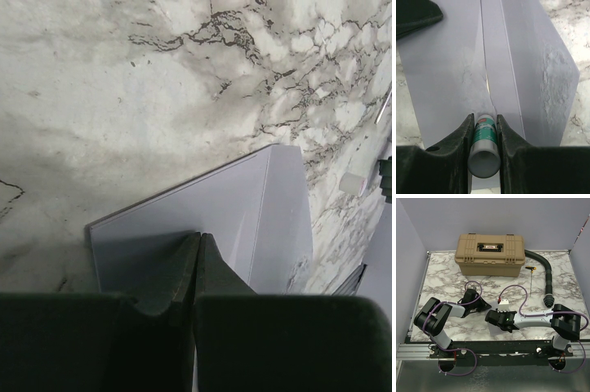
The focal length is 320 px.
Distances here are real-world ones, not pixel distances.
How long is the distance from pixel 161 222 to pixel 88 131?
1.95 inches

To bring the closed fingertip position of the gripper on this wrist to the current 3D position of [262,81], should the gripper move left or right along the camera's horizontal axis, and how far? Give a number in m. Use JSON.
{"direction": "right", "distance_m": 0.029}

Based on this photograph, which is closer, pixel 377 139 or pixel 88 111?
pixel 88 111

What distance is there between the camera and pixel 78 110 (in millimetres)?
88

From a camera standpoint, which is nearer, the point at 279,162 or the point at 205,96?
the point at 205,96

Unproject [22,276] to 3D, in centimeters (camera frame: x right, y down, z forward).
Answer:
(-5.0, 2.3, 9.5)

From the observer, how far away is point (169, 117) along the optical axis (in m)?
0.11

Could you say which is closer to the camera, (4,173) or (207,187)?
(4,173)

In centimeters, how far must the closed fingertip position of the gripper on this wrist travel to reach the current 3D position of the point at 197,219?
1.0

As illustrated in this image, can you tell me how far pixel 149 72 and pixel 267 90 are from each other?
2.88 inches

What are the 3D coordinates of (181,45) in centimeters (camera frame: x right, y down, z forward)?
(-0.5, -4.9, 10.6)

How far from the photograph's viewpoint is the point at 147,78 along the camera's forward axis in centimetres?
10.1

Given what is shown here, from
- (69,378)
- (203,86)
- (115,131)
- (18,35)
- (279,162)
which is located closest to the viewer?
(69,378)

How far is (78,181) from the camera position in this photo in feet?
0.32

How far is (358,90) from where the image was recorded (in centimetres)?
25.1

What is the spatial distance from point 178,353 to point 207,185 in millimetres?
91

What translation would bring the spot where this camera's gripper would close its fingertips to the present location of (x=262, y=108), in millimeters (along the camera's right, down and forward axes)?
(31, -64, 7)

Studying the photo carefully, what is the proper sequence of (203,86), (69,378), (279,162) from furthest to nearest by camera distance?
(279,162), (203,86), (69,378)

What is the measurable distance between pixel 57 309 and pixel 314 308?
1.03 inches

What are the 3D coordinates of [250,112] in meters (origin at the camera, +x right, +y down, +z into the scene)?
(0.026, -0.039, 0.150)

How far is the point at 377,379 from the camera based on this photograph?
0.03m

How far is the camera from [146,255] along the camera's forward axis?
129mm

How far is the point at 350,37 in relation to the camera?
20.3cm

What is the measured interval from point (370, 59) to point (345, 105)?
4.6cm

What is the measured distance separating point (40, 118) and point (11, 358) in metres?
0.07

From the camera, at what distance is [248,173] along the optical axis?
168 mm

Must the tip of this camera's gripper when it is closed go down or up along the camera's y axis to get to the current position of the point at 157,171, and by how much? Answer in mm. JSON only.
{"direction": "up", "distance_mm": 30}
